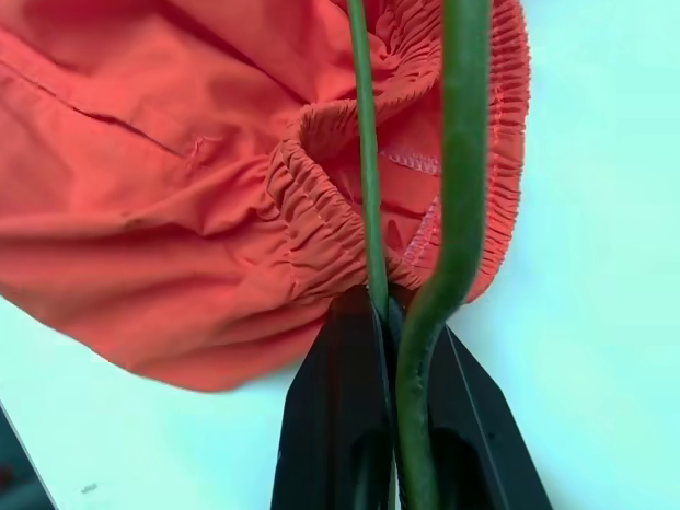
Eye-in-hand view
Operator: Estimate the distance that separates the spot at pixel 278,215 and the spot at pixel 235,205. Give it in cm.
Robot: 1.3
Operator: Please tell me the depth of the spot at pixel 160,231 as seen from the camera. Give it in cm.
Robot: 10.9
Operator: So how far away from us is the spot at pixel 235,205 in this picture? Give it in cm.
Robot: 10.9
